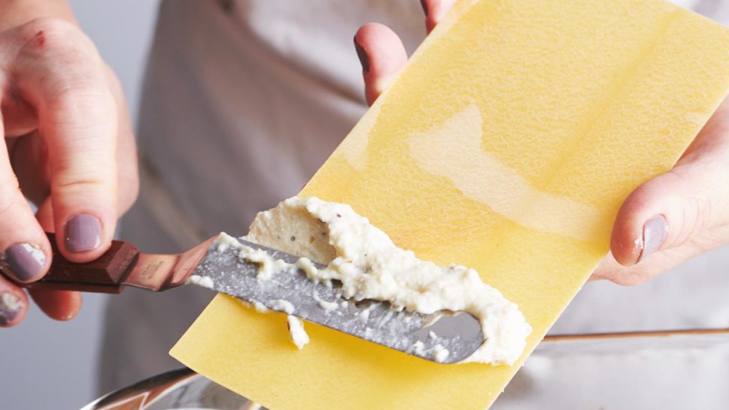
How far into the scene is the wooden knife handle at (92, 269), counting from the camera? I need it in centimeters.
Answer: about 59.5 cm
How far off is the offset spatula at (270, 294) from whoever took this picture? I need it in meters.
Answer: about 0.605 m
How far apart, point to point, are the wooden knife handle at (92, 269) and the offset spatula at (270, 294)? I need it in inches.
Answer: about 2.4 in
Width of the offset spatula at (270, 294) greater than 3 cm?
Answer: nope
